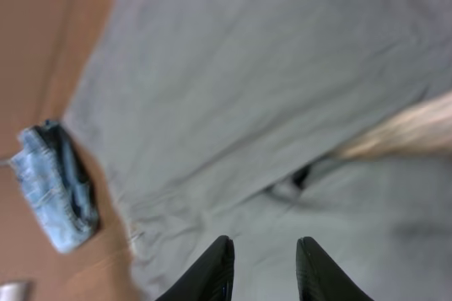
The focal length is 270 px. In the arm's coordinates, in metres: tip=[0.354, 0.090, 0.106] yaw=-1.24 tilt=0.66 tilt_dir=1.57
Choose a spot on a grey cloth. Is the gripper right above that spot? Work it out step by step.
Grey cloth: at (231, 85)
Going straight down, the gripper lands at: (365, 171)
Gap right in the picture ≈ -0.124 m
Gap up in the picture ≈ 0.056 m
Picture right, in the arm's axes = (cos(yaw), sin(yaw)) = (cos(-1.24), sin(-1.24)) = (0.325, -0.946)
Picture up, in the arm's axes = (-sin(yaw), cos(yaw)) = (0.946, 0.325)
Move = gap right * picture right + gap up * picture up = -0.124 * (0.325, -0.946) + 0.056 * (0.946, 0.325) = (0.013, 0.136) m
Goal = tip + move = (0.354, 0.090) + (0.013, 0.136) = (0.367, 0.226) m
Distance to move = sqrt(0.013^2 + 0.136^2) = 0.137 m
Lined up (within 0.02 m)? 0.137 >= 0.02, so no
